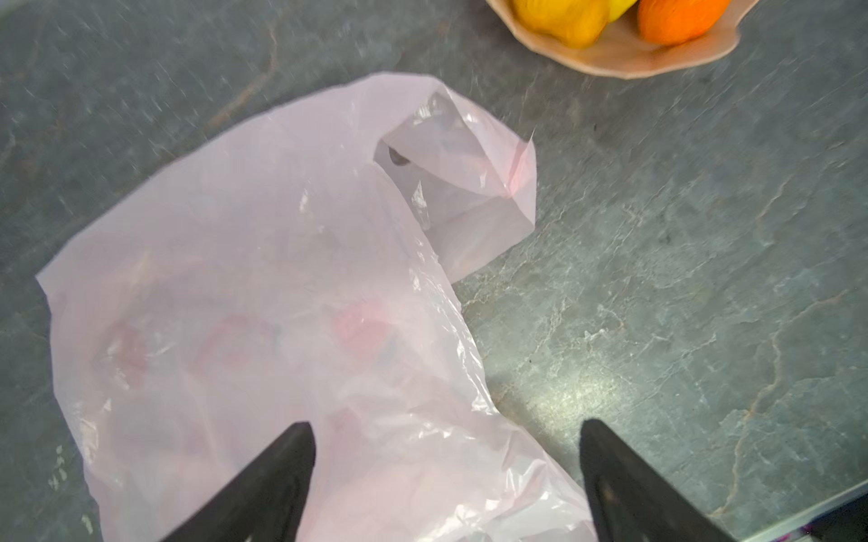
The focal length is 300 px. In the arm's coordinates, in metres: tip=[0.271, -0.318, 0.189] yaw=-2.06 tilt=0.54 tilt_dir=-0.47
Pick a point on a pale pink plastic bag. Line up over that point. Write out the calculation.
Pale pink plastic bag: at (263, 304)
Spot straight below the gripper: (439, 341)
Gap right in the image ≈ -0.157 m
Gap up in the image ≈ 0.033 m
Image right, in the arm's axes = (cos(yaw), sin(yaw)) = (cos(-2.06), sin(-2.06)) = (-0.470, -0.883)
Image up, in the arm's axes = (-sin(yaw), cos(yaw)) = (0.883, -0.470)
Move = gap right * image right + gap up * image up = -0.157 * (-0.470, -0.883) + 0.033 * (0.883, -0.470) = (0.103, 0.123) m
Target = tip + move = (0.271, -0.318) + (0.103, 0.123) = (0.374, -0.195) m
Distance to move = sqrt(0.103^2 + 0.123^2) = 0.160 m
Lined up already (within 0.02 m)? 0.160 >= 0.02, so no
